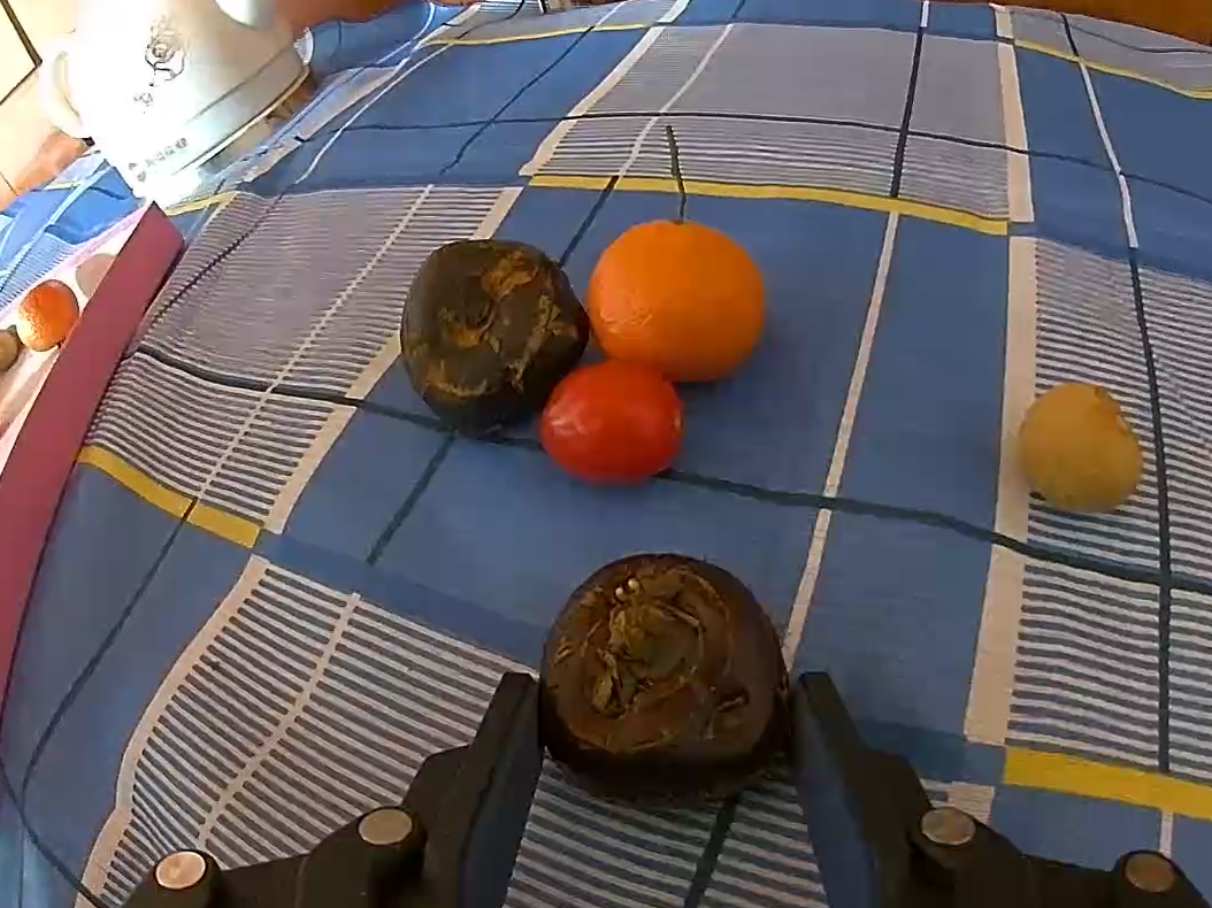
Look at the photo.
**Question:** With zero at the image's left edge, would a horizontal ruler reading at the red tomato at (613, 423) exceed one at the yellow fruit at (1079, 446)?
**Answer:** no

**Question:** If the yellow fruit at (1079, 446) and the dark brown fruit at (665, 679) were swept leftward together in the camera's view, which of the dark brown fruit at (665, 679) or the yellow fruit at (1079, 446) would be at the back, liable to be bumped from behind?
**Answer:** the yellow fruit

